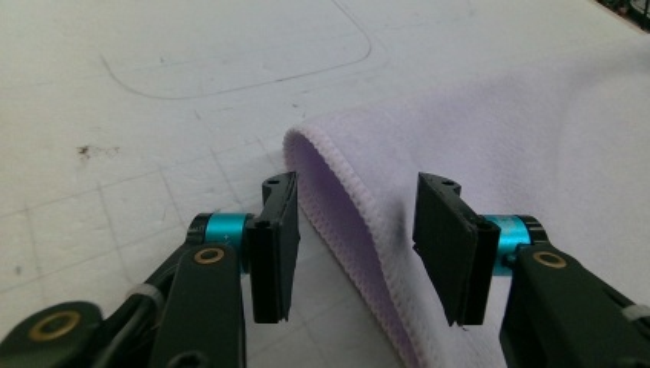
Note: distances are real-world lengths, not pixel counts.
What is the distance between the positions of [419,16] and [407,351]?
23.5cm

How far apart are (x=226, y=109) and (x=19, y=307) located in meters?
0.095

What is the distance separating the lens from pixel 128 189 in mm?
113

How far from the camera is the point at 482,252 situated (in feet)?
0.229

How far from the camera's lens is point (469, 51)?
23.1 cm

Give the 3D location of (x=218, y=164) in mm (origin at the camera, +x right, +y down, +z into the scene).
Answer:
(-41, -7, 128)

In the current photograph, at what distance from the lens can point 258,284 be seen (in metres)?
0.073

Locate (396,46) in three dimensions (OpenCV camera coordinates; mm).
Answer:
(45, -87, 211)

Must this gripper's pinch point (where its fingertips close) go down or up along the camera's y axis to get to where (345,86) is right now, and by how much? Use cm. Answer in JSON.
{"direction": "up", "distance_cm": 5.9}

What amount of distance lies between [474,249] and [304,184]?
2.13 inches

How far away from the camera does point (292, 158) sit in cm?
10.7

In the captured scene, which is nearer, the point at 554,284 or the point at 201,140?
the point at 554,284

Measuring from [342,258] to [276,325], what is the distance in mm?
30

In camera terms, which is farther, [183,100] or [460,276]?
[183,100]

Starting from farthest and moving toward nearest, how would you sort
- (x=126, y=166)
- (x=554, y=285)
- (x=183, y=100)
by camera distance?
(x=183, y=100) > (x=126, y=166) > (x=554, y=285)

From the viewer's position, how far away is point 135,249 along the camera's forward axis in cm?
10.3

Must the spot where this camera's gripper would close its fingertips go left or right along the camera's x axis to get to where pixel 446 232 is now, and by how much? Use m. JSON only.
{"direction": "right", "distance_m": 0.020}

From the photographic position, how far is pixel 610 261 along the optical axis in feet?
0.470

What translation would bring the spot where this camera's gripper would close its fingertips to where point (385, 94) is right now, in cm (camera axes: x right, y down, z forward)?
(2.3, -5.6, 6.5)

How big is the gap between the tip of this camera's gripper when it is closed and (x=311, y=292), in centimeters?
3.1

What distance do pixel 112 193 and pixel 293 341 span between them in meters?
0.077

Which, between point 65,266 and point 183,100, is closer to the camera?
point 65,266

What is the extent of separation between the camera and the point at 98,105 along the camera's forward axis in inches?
5.15

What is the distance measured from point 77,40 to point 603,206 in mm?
266

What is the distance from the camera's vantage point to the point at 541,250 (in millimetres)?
69

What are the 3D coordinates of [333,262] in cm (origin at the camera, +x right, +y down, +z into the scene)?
(0.3, 2.7, 11.6)

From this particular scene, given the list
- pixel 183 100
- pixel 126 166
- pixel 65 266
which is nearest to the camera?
pixel 65 266
